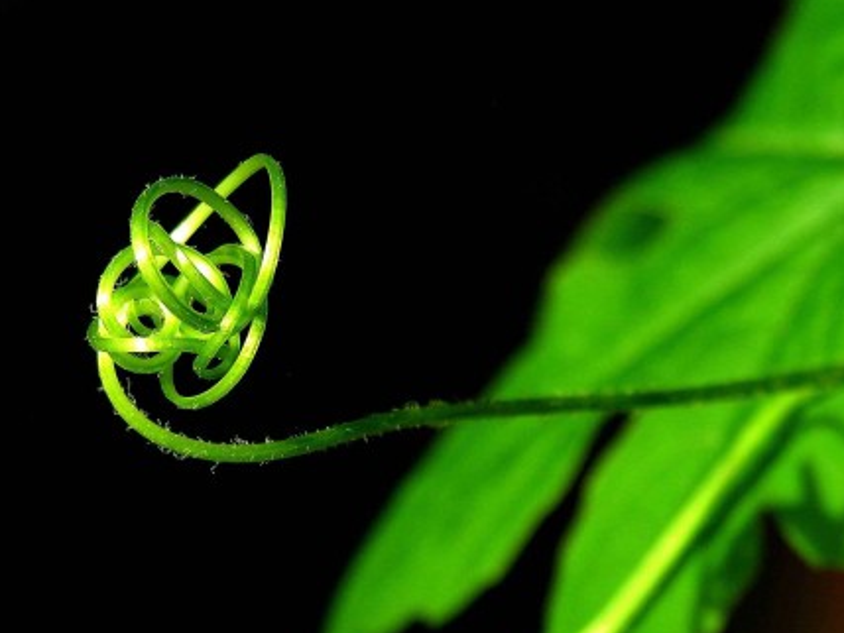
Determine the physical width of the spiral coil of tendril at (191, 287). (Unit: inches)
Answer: 0.4 in
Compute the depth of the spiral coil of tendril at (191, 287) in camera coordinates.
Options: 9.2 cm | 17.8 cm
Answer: 17.8 cm
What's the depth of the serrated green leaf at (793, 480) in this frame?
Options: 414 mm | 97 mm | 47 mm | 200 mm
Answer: 200 mm
